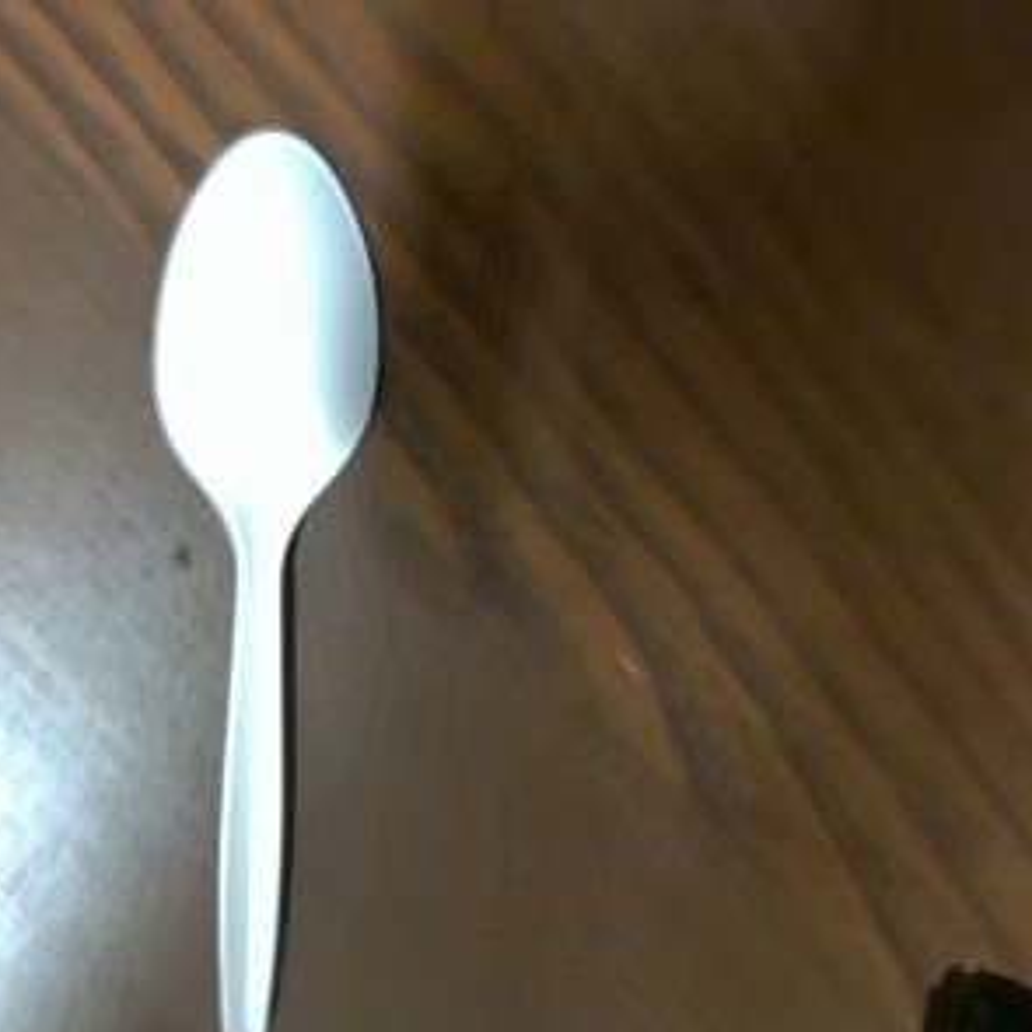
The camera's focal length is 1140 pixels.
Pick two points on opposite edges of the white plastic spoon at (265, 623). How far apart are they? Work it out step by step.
Real size ≈ 16.6 cm
Edge pixels: (265, 134), (265, 1026)
Apparent size = 1026 - 134 = 892 px
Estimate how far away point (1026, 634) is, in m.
0.209
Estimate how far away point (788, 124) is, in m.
0.187
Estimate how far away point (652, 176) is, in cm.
18.9
